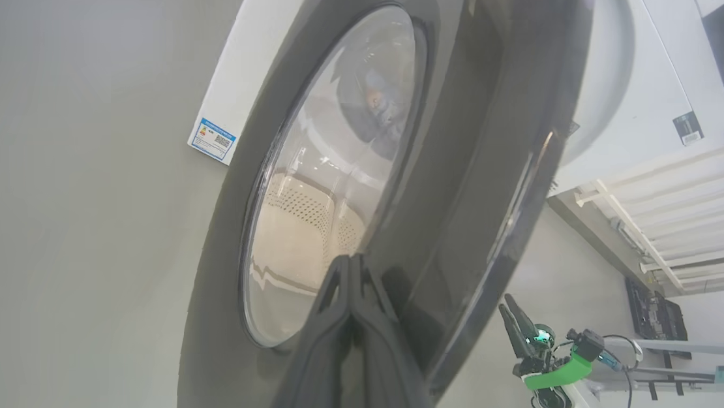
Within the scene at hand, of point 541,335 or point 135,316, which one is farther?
point 541,335

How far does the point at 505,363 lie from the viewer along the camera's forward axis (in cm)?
96.9

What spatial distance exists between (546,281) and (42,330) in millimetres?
1501

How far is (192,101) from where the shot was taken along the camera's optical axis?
2.249 feet

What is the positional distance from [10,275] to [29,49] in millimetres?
404

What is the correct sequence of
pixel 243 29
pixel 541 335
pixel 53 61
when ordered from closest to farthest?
pixel 243 29
pixel 53 61
pixel 541 335

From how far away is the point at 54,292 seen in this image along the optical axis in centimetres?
46.0

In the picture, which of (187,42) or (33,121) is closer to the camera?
(33,121)

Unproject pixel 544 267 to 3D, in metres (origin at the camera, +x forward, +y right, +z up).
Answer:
(1.332, 0.770, -0.269)

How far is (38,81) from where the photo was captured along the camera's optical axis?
0.532 meters

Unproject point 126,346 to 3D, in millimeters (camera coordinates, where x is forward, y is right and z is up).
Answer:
(485, -368, -224)

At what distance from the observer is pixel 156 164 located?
0.612 metres

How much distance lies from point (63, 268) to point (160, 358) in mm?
204

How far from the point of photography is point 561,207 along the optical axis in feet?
5.087

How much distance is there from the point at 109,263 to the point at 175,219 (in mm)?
126

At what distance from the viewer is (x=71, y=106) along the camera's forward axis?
1.813 feet

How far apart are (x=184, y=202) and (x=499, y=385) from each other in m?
0.961

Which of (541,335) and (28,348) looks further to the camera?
(541,335)

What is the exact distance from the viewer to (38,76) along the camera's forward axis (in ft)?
1.752

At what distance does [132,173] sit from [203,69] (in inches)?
11.75

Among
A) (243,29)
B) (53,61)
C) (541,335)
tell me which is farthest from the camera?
(541,335)

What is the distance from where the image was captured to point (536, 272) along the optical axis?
127.8 centimetres

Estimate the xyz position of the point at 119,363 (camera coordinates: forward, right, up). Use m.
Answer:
(0.472, -0.371, -0.243)
